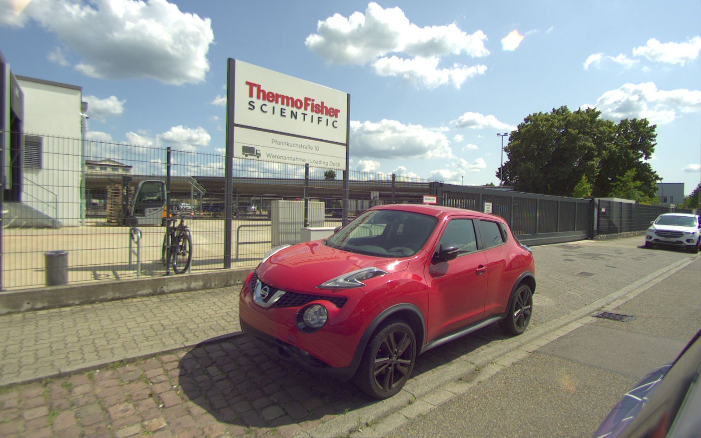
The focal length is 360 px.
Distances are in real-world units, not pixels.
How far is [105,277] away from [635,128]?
51888mm

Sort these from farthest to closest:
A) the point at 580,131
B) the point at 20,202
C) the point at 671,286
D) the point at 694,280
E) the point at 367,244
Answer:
the point at 580,131 > the point at 20,202 > the point at 694,280 > the point at 671,286 > the point at 367,244

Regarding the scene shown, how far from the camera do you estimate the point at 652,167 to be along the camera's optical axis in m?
39.0

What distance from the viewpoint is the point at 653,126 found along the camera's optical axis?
40.0 metres

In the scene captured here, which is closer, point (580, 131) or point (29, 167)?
point (29, 167)

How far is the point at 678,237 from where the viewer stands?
621 inches

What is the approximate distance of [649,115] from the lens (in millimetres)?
39999

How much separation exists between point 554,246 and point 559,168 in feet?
93.7

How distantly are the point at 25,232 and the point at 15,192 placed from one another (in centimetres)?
215

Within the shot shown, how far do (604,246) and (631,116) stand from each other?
112 feet

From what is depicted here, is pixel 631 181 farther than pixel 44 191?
Yes

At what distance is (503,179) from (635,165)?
16800mm

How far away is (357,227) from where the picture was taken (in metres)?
4.36

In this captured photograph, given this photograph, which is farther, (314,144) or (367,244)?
(314,144)

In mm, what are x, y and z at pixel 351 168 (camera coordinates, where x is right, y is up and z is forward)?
(112, 955, 7730)

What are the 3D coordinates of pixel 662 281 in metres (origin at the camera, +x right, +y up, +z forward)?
(7.56, -1.53, 8.65)

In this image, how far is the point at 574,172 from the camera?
3980cm

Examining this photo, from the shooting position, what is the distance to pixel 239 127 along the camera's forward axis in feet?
24.4

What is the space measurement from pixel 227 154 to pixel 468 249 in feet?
13.2

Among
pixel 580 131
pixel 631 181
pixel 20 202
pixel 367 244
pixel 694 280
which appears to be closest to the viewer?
pixel 367 244

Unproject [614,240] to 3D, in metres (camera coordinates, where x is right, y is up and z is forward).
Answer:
(13.83, -1.27, 18.64)

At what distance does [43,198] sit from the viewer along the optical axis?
1411 centimetres

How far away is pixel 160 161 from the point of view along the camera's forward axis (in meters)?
5.31
